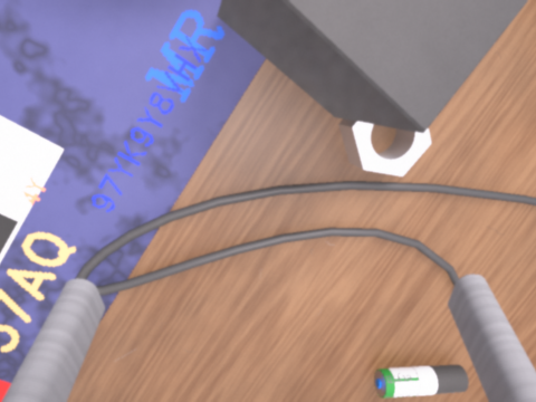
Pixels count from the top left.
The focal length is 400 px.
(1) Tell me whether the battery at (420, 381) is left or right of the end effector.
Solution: Right.
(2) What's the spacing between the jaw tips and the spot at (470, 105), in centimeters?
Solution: 13.4 cm.
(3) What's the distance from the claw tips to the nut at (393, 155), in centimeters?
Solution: 8.7 cm.
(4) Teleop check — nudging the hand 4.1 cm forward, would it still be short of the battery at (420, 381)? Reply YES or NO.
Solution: NO.
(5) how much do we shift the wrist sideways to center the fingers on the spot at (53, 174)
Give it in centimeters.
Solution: Left: 8.9 cm.
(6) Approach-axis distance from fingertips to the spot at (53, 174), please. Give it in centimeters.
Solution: 5.4 cm.
